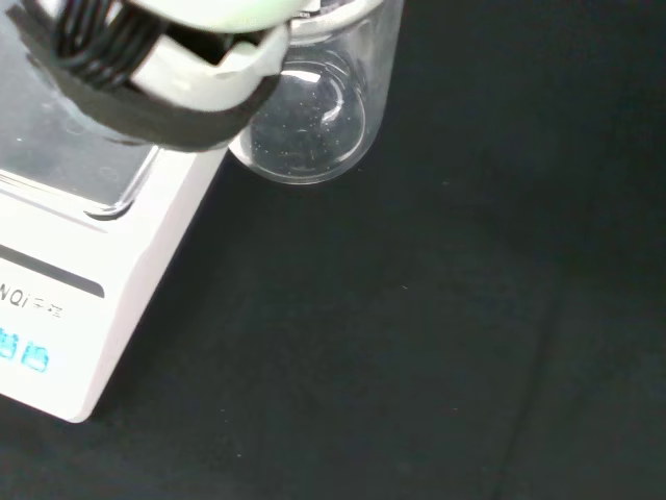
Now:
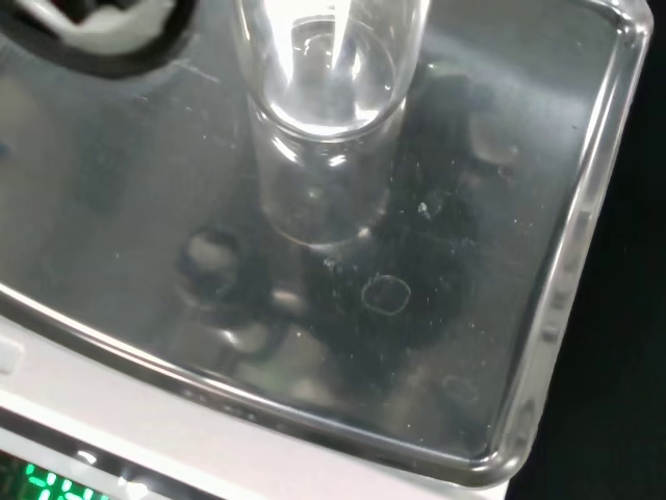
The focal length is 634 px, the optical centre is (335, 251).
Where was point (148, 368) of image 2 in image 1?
out of view
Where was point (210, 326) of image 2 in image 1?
out of view
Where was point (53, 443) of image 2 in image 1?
out of view
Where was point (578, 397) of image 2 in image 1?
[242, 230]
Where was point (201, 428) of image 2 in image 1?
out of view
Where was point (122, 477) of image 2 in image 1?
out of view
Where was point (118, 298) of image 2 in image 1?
out of view
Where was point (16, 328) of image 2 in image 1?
out of view
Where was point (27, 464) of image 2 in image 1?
out of view
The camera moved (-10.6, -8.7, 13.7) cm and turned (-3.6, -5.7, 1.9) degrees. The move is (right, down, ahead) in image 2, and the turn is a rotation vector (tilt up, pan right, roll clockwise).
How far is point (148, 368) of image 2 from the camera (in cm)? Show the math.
In image 1: out of view, so can't triangulate
Depth by eye: about 16.4 cm
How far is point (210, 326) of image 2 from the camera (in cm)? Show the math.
In image 1: out of view, so can't triangulate
Depth by eye: about 16.7 cm
